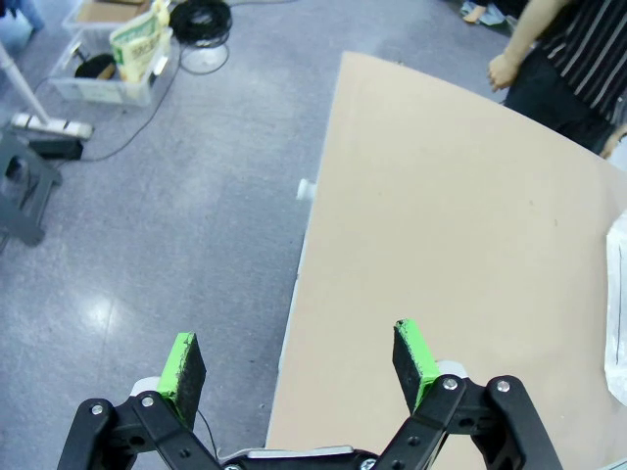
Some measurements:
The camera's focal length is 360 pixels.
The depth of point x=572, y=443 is 359 mm.
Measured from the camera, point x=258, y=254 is 1318 mm away.
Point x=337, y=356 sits 355 mm from the camera.
